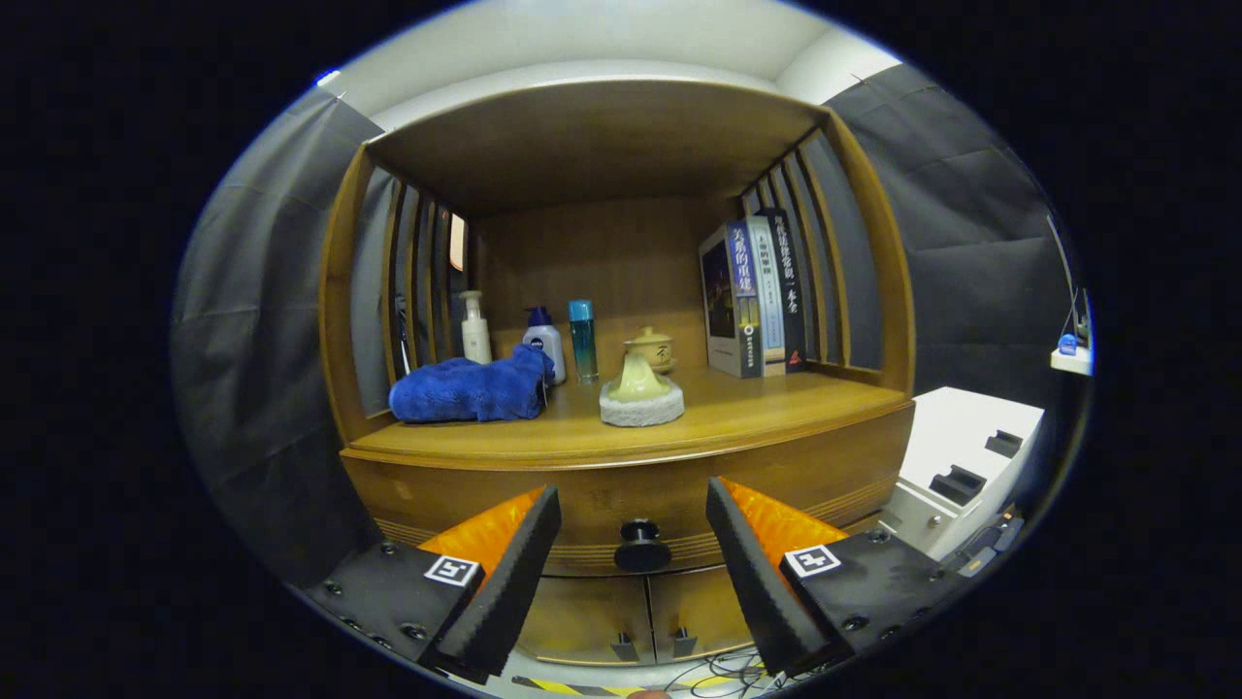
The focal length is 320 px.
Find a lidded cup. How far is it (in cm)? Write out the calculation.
Pixel: (652, 348)
Edges: (636, 336), (675, 362)
Size in the image = sqrt((675 - 636)^2 + (362 - 336)^2) = 47 px
Real size: about 7.8 cm
Depth = focal length * real size / size in the image = 320 * 7.8 / 47 = 53.1 cm
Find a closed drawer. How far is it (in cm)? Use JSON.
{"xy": [621, 495], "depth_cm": 21.1}
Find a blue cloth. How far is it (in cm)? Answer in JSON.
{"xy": [473, 388], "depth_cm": 28.4}
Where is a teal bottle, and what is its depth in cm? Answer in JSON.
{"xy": [583, 340], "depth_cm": 50.6}
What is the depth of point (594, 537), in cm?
21.5
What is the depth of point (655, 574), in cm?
20.7
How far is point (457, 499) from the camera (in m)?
0.21
